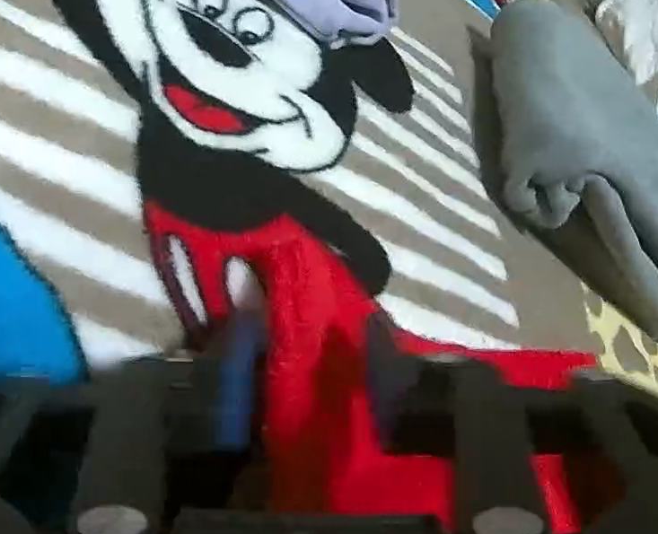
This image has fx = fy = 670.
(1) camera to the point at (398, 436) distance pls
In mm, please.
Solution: 101
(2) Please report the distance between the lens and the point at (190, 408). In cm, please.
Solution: 9.1
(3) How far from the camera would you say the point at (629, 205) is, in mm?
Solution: 298
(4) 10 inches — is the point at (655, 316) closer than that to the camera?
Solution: Nope.
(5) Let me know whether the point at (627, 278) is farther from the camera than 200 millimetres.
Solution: Yep.
